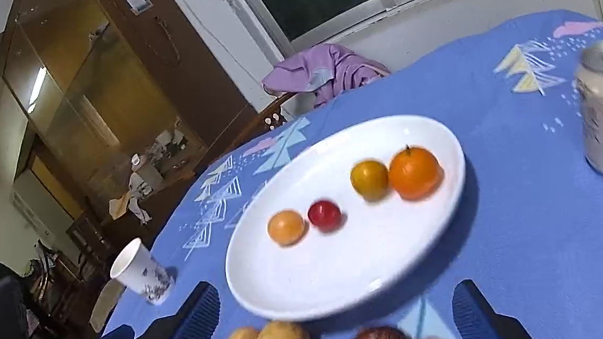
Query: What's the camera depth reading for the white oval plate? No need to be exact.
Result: 29 centimeters
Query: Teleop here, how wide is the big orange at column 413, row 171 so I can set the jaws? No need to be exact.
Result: 4 centimeters
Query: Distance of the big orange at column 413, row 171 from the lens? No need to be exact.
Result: 27 centimeters
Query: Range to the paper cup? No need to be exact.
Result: 39 centimeters
